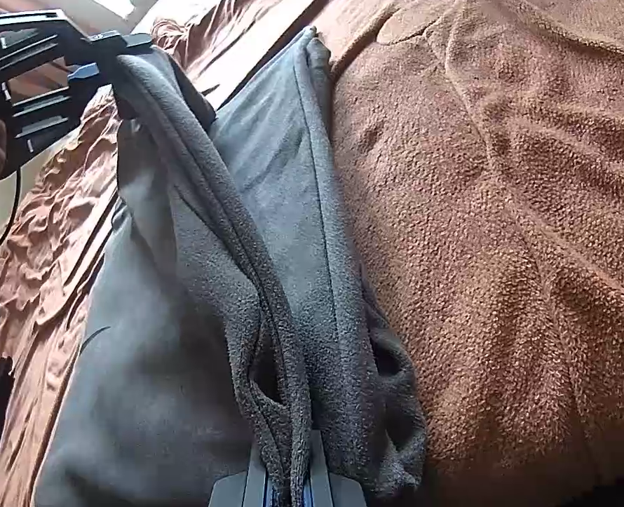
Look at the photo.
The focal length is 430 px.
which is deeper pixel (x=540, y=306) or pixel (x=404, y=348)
Pixel (x=404, y=348).
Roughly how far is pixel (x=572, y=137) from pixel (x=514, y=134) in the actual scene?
0.024 m.
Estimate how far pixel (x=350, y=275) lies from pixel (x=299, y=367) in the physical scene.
0.037 m.
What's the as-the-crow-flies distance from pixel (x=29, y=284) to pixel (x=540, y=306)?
1.019 m.
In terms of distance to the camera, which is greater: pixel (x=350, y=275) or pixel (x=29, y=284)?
Pixel (x=29, y=284).
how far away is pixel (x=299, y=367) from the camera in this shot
0.120 m.
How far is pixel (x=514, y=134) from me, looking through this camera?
0.153 m.
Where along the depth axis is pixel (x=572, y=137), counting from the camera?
0.135 m.
